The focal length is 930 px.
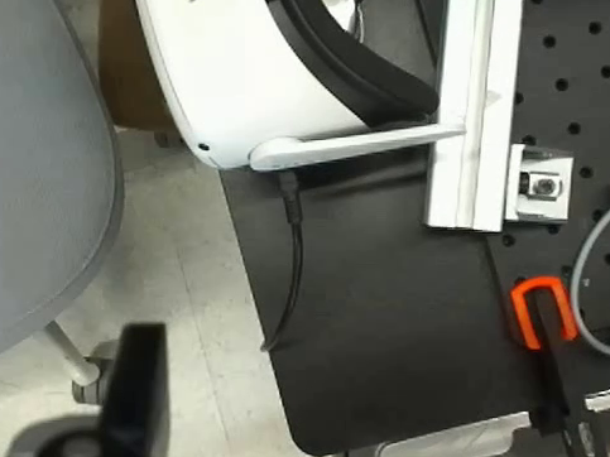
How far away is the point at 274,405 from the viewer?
1271mm

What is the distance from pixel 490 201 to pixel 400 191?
6.8 centimetres

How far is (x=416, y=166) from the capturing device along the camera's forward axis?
560mm

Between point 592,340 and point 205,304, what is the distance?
80.0cm

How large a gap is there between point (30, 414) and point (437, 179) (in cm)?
93.1

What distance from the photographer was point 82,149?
0.85 m

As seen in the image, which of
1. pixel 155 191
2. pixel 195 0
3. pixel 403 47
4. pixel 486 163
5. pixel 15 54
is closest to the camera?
pixel 195 0

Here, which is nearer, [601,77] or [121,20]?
[601,77]

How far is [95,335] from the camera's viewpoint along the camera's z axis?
128.1 centimetres

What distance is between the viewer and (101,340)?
1281 mm

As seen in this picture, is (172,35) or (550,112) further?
(550,112)

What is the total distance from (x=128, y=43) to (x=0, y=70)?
8.64 inches

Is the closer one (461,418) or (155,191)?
(461,418)

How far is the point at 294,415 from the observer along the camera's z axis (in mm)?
573

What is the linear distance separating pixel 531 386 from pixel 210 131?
0.27m

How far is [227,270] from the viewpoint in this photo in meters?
1.27

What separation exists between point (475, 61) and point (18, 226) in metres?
0.50

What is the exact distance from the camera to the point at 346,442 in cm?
57.3

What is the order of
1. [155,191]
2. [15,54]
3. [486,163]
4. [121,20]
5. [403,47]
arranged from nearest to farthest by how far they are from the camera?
[486,163] < [403,47] < [15,54] < [121,20] < [155,191]

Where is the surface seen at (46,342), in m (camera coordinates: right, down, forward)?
(-0.326, 0.144, 1.147)

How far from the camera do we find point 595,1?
0.54m

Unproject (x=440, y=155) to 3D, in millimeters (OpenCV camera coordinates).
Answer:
(74, -40, 514)

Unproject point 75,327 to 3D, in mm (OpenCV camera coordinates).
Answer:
(-323, 139, 1284)
